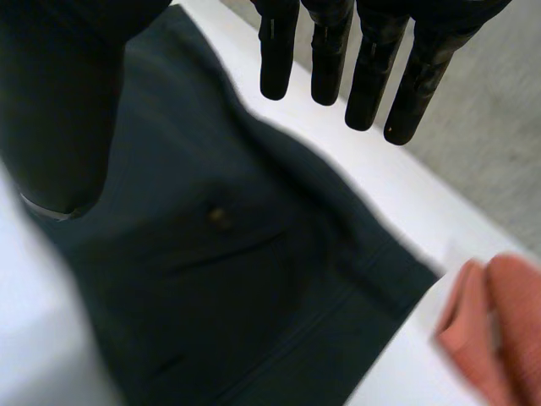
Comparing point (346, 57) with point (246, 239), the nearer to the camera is point (246, 239).
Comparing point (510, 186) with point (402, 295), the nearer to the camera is point (402, 295).
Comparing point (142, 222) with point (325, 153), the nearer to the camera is point (142, 222).
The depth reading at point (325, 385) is 8 inches.
